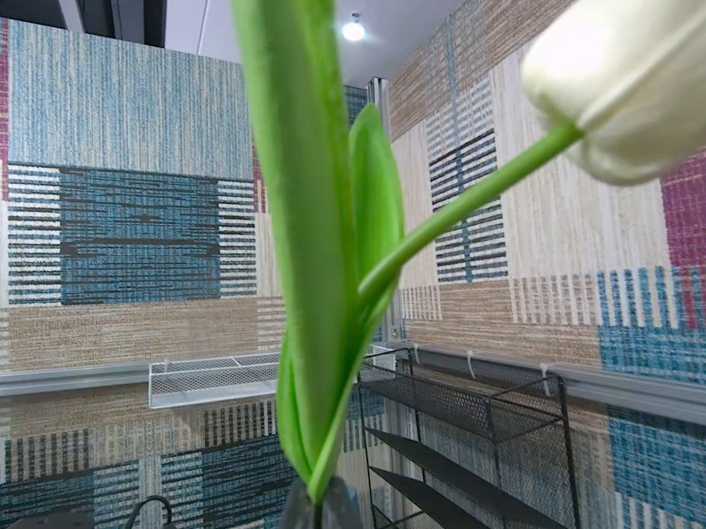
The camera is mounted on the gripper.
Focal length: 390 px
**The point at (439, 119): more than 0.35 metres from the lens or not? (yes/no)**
yes

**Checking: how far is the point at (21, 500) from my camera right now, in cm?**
55.3

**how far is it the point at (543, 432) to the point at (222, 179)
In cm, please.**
66.1

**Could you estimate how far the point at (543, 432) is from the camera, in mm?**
582

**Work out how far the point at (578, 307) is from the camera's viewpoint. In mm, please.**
534

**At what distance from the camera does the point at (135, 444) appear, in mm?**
633

